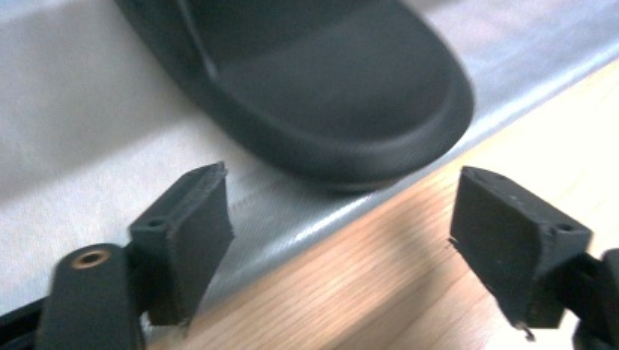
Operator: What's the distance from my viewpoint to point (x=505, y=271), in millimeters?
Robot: Point (x=505, y=271) sits about 72 millimeters away.
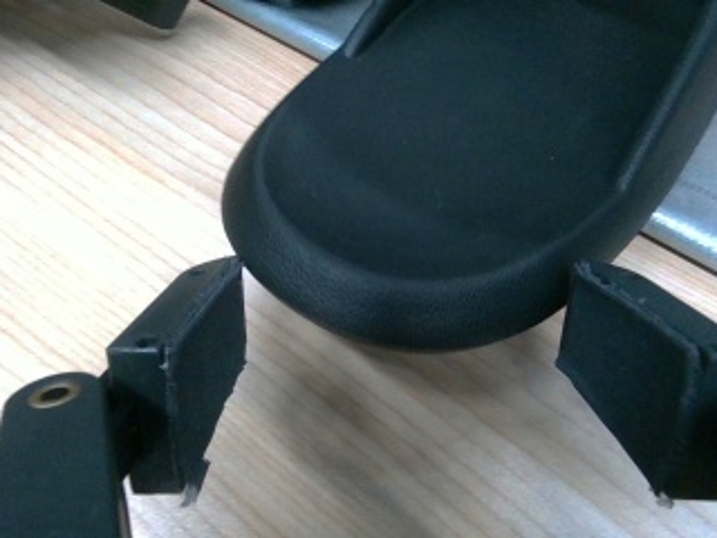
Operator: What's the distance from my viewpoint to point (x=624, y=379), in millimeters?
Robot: Point (x=624, y=379) sits about 76 millimeters away.
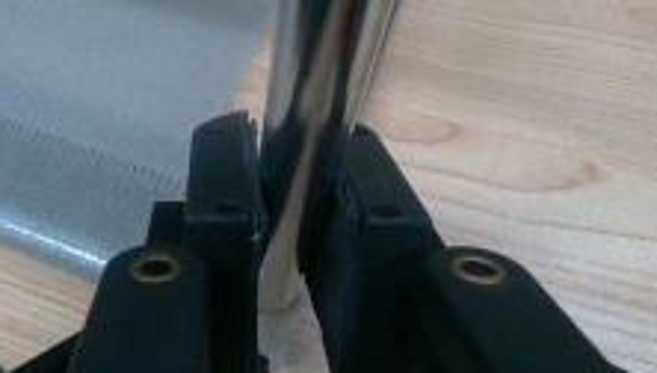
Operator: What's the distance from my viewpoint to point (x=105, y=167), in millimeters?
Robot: Point (x=105, y=167) sits about 147 millimeters away.
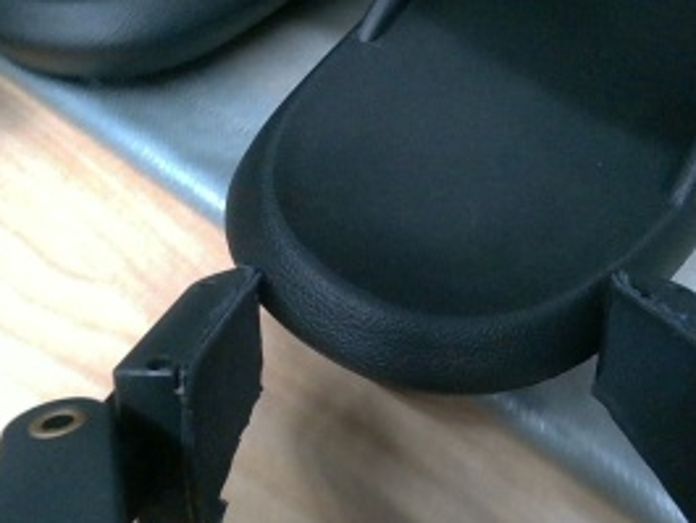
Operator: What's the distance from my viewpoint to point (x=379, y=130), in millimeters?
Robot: Point (x=379, y=130) sits about 125 millimeters away.
